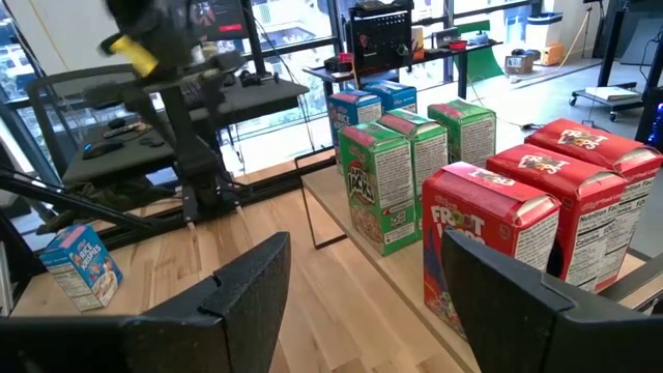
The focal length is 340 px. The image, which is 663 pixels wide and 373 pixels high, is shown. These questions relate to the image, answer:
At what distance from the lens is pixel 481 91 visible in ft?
12.830

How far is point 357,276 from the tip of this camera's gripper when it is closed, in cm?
44.8

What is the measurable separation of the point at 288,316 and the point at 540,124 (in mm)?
3093

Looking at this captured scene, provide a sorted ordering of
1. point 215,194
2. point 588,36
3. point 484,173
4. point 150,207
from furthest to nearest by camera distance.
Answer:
point 588,36 → point 150,207 → point 215,194 → point 484,173

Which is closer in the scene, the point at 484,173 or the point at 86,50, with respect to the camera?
the point at 484,173

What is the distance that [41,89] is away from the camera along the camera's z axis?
141.9 centimetres

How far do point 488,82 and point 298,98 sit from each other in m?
3.776

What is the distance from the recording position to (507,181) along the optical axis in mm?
208

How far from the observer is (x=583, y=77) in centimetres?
386.9

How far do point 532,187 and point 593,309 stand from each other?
18.5cm

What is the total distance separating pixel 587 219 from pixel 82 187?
114.3 centimetres

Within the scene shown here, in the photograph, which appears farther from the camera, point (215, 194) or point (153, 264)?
point (215, 194)

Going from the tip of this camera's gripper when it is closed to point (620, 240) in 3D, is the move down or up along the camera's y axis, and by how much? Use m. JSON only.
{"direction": "down", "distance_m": 0.020}

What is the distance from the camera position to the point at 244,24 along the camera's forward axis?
1.056 meters

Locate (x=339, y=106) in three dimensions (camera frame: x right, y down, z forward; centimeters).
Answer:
(0.1, -11.3, 46.7)

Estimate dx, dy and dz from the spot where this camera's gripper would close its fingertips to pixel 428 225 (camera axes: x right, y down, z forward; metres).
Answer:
(0.055, 0.009, 0.136)

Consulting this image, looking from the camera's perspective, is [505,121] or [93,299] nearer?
[93,299]

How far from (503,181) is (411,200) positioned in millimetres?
130

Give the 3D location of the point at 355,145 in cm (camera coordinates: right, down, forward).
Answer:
(1.7, -4.1, 32.6)

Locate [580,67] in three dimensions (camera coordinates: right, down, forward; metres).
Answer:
(3.064, -1.517, 4.214)

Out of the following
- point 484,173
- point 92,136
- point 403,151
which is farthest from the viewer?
point 92,136

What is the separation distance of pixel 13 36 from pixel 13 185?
10.285ft

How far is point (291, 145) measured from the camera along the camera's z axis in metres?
3.383

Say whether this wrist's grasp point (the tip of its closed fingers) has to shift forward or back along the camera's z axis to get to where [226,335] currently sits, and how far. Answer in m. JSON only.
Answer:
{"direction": "back", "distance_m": 0.048}

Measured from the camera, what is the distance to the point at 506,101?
11.555 feet

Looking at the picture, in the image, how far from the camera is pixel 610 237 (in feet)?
0.752

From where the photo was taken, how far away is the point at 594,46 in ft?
13.665
